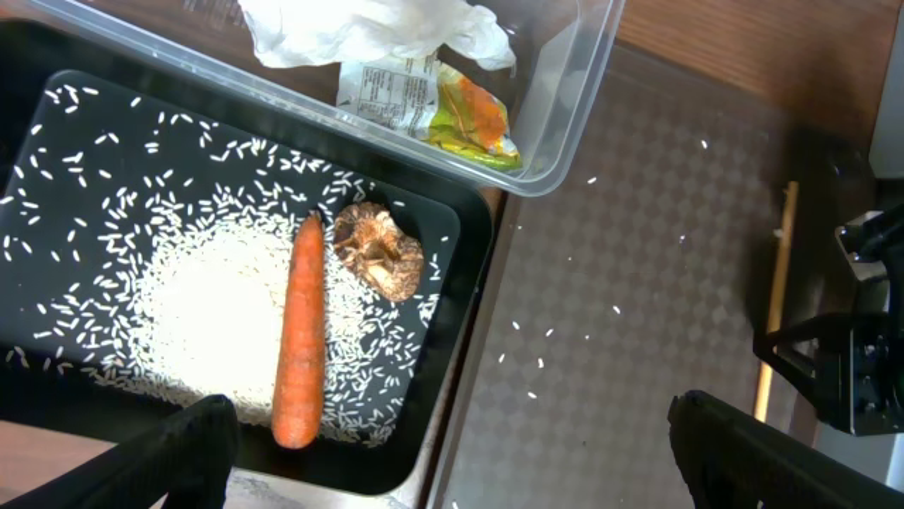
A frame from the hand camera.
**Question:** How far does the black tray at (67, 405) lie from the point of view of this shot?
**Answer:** Depth: 24.8 cm.

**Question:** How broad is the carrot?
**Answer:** Somewhere near 2.3 cm.

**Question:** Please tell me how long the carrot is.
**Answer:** Approximately 13.3 cm.

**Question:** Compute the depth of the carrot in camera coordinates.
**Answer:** The depth is 26.2 cm.

